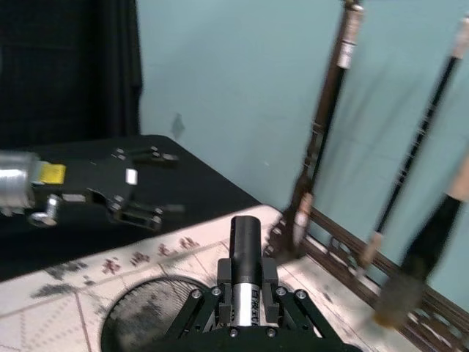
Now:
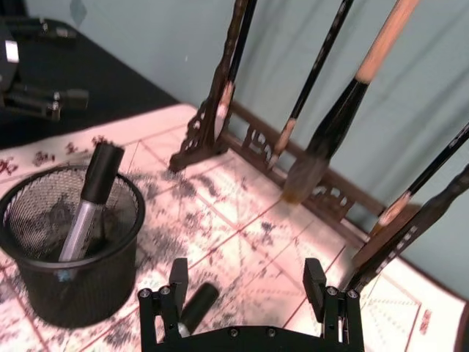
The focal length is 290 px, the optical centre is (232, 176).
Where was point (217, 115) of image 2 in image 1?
[297, 222]
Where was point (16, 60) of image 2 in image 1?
[133, 183]
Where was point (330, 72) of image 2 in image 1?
[414, 178]
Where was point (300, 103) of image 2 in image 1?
[383, 217]
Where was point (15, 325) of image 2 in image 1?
out of view
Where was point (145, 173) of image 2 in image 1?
hidden
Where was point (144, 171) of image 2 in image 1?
hidden
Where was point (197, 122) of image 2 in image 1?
[278, 229]
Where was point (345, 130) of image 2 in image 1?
[443, 249]
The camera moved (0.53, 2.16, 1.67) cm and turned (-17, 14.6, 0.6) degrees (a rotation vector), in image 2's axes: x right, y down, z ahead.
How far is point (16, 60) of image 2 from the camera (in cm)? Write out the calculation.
Match in image 1: (133, 183)
Lens distortion: small
With the camera's turn undone = (133, 183) rotated by (17, -14.6, -0.6) degrees = (33, 91)
Parallax in y = 91 - 60 = 31 px
Pixels from centre = 91 - 176 = -85 px
Depth = (focal length × move down - pixels from centre × move ahead) / parallax = (290 × 2.16 - (-85) × 1.67) / 31 = (626.4 - (-141.95)) / 31 = 768.35 / 31 = 24.8 cm
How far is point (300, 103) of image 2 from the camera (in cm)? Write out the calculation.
Match in image 1: (383, 217)
Lens distortion: small
With the camera's turn undone = (383, 217) rotated by (17, -14.6, -0.6) degrees = (298, 129)
Parallax in y = 129 - 103 = 26 px
Pixels from centre = 129 - 176 = -47 px
Depth = (focal length × move down - pixels from centre × move ahead) / parallax = (290 × 2.16 - (-47) × 1.67) / 26 = (626.4 - (-78.49)) / 26 = 704.89 / 26 = 27.1 cm
